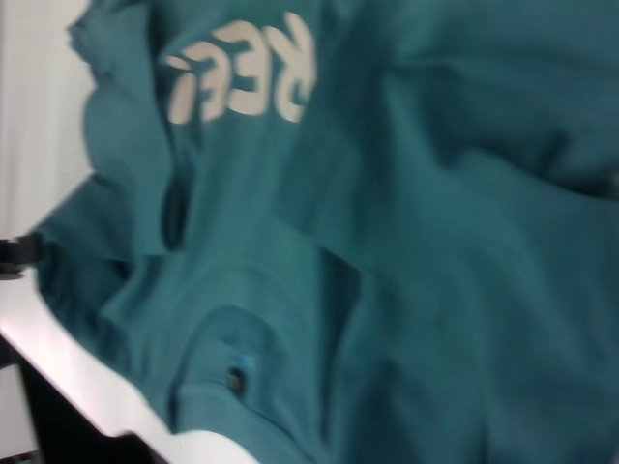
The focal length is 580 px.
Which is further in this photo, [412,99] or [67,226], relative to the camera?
[67,226]

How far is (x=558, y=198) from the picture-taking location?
0.178 metres

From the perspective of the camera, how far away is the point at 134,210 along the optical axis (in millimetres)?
429

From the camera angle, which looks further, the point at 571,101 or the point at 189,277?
the point at 189,277

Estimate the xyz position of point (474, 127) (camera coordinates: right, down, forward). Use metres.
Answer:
(0.054, -0.037, 0.202)

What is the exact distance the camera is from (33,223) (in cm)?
67.2

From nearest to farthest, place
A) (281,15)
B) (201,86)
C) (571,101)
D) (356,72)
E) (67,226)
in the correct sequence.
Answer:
(571,101) < (356,72) < (281,15) < (201,86) < (67,226)

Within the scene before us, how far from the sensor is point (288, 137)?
306mm

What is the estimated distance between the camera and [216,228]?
14.03 inches

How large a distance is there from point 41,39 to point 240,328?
49.4 cm

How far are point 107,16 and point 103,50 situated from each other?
0.024 meters

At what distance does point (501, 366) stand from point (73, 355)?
1.545ft

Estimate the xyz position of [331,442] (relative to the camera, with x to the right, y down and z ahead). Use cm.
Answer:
(0.7, 9.4, 26.6)

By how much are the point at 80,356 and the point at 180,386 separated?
0.675 ft

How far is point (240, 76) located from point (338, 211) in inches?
5.14

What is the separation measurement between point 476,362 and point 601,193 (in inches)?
2.89

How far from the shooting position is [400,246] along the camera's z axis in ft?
0.780

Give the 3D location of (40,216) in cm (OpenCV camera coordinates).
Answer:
(-30.4, -2.1, 65.2)

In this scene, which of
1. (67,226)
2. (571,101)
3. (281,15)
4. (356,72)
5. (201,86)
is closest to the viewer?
(571,101)

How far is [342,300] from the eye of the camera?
0.264 metres

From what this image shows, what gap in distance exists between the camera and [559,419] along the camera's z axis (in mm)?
188

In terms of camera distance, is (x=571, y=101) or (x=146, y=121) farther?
(x=146, y=121)

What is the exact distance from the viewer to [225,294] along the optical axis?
0.348 meters
